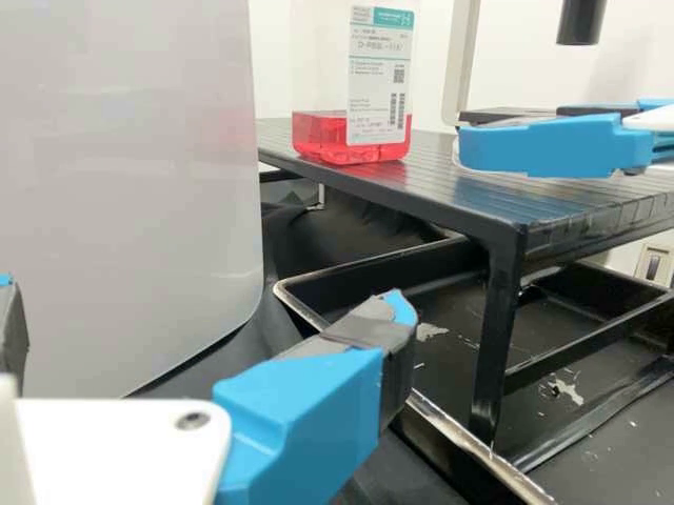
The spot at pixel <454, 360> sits 15.1 in from the camera.
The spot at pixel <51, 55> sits 9.5 in from the camera.
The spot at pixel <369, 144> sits 13.4 in from the camera.
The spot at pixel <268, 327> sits 14.9 in from the camera.
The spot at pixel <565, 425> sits 12.2 in from the camera.
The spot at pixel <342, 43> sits 12.3 in from the camera.
